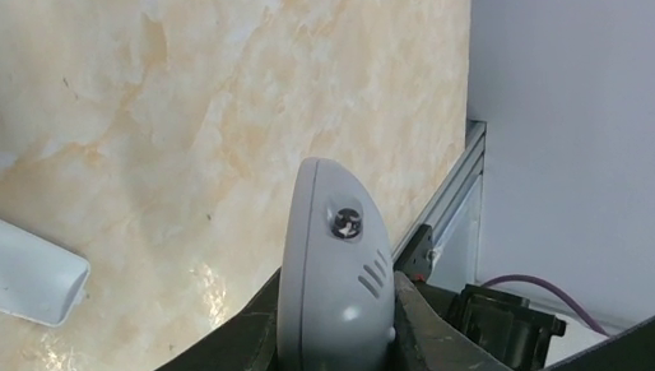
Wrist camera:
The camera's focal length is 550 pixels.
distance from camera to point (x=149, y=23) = 22.6cm
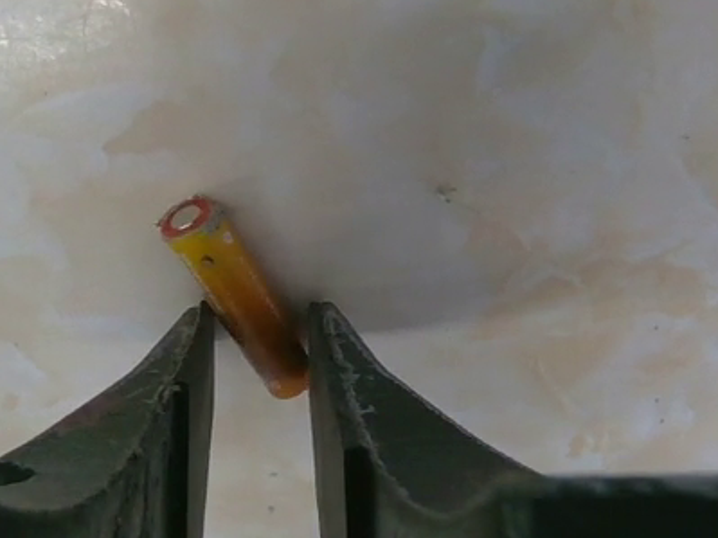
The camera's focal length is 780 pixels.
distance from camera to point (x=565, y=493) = 3.6cm
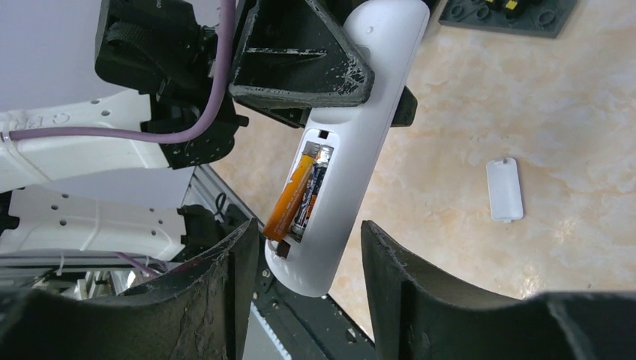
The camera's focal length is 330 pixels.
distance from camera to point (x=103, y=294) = 113.2cm
